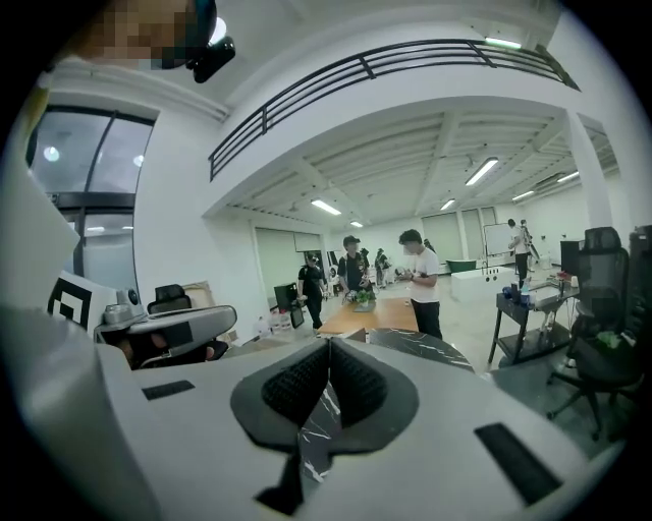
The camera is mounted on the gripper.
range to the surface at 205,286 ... 2.28 metres
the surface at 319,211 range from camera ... 4.40 metres
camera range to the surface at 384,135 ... 1.68 metres
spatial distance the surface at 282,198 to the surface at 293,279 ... 2.47 metres
